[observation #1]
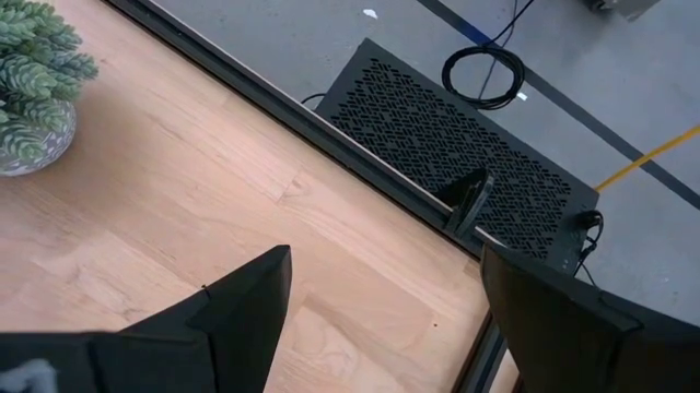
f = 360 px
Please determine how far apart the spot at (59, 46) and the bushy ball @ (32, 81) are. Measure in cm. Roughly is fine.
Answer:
6
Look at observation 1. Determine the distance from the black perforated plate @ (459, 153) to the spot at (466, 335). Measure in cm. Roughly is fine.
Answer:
44
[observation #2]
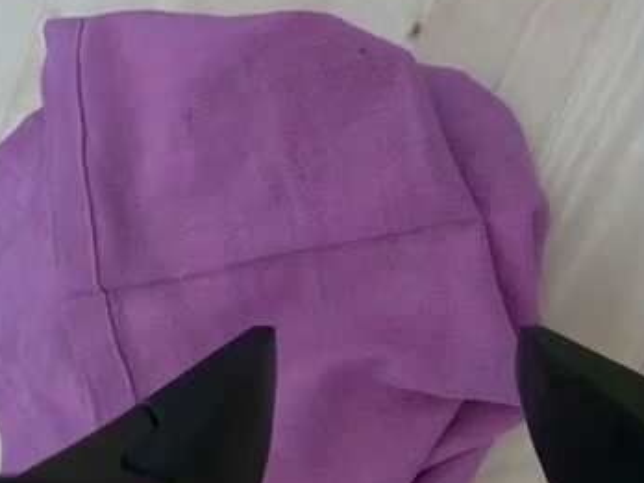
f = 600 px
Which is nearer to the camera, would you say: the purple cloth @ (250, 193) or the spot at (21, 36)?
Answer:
purple cloth @ (250, 193)
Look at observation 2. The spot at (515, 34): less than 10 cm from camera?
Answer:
nope
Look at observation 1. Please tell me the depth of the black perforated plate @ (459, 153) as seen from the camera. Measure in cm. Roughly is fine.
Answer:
71
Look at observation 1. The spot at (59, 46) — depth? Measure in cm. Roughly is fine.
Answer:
25
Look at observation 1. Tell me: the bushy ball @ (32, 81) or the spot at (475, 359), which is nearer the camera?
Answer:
bushy ball @ (32, 81)
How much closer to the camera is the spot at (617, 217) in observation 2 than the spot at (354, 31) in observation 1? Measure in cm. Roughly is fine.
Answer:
122
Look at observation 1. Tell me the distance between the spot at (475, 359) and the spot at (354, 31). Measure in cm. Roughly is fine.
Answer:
133
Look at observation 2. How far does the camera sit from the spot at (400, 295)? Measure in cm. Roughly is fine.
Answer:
16
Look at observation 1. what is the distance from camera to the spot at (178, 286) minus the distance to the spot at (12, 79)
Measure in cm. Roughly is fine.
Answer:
9
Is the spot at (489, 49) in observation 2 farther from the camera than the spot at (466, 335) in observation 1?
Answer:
nope
